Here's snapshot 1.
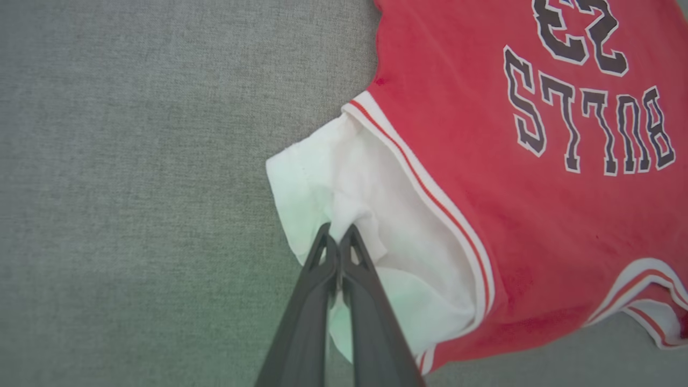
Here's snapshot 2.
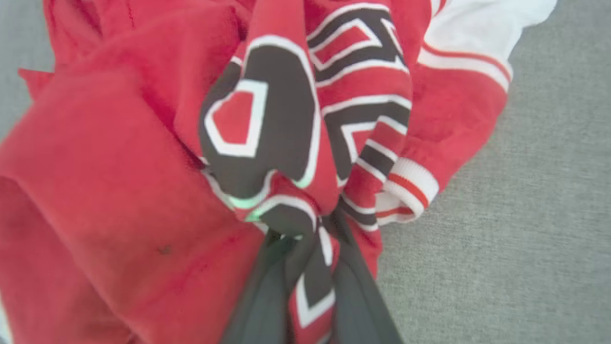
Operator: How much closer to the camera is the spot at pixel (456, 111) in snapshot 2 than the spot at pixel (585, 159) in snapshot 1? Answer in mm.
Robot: 36 millimeters
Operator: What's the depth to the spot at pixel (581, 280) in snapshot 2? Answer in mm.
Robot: 131 millimeters
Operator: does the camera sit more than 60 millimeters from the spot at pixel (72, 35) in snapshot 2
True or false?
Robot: True
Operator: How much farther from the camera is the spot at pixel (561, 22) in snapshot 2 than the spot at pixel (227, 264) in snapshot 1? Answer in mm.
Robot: 27 millimeters
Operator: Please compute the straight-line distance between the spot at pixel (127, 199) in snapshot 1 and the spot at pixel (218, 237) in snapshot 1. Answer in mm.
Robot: 46 millimeters
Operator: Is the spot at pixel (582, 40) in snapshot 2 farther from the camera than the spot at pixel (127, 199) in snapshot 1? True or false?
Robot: True
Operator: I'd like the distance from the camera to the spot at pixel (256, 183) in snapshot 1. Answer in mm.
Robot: 126 millimeters
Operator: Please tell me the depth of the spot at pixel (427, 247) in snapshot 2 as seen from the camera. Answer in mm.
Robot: 138 millimeters
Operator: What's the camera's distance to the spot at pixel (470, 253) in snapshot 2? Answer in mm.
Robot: 136 millimeters
